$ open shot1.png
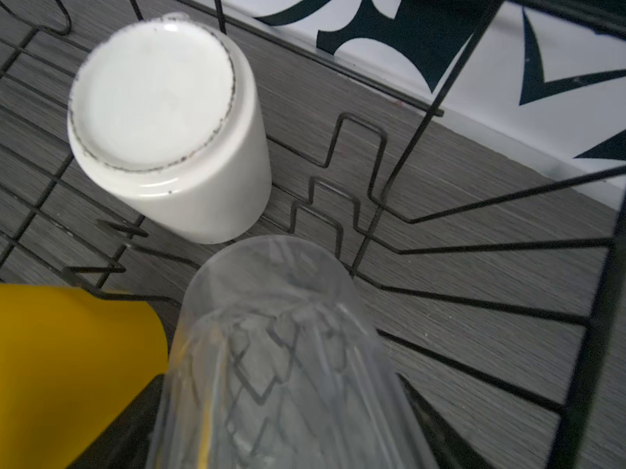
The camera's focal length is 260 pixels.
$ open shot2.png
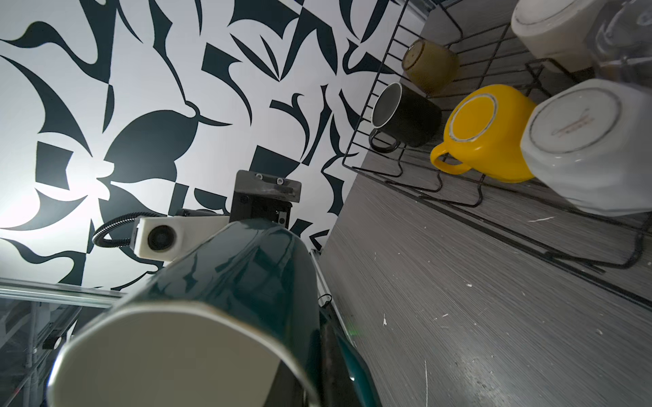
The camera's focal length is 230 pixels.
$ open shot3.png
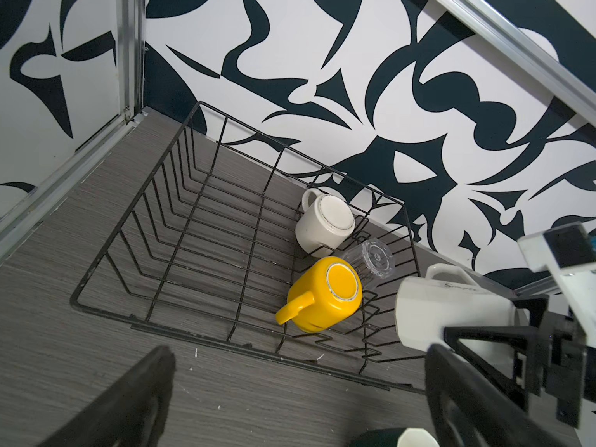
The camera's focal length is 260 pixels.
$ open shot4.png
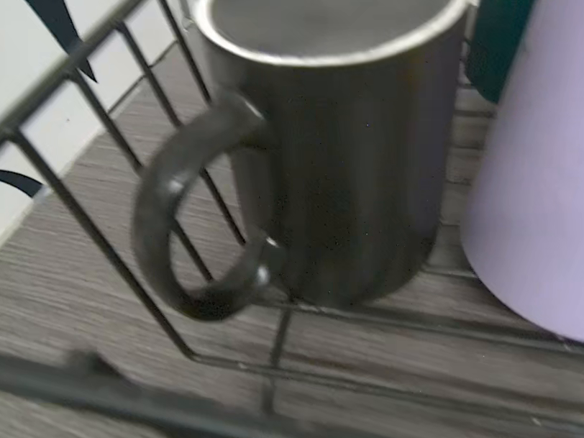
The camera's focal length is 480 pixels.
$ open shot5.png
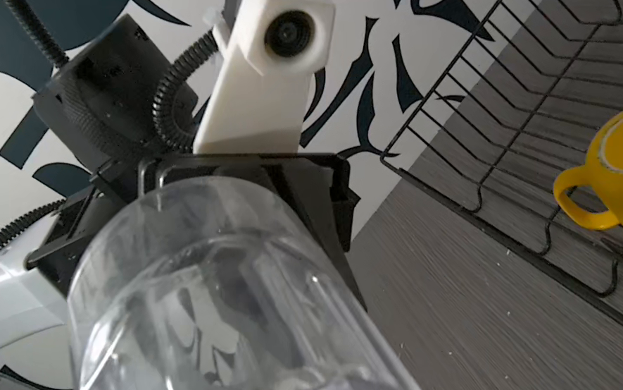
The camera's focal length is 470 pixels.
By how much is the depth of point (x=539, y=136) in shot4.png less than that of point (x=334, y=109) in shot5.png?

0.565 metres.

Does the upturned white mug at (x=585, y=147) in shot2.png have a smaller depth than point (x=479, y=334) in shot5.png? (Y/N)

Y.

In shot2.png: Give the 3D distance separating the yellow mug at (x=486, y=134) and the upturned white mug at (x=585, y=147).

Roughly 0.078 metres.

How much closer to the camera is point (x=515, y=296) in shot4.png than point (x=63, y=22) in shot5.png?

0.404 metres.

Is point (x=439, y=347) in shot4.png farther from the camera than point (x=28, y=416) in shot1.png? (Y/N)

Y.

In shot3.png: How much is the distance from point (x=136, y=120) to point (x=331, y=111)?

Roughly 0.404 metres.

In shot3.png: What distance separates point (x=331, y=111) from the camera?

Roughly 0.523 metres.

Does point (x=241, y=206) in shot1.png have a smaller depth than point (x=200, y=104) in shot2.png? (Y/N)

Y.

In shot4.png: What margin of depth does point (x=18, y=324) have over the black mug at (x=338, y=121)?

Roughly 0.095 metres.

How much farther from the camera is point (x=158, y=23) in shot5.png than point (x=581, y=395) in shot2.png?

0.385 metres.

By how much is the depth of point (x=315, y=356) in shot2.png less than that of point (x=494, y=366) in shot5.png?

0.374 metres.

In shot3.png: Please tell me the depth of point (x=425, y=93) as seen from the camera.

Roughly 0.481 metres.

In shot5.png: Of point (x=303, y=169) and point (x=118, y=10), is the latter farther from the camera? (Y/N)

Y.

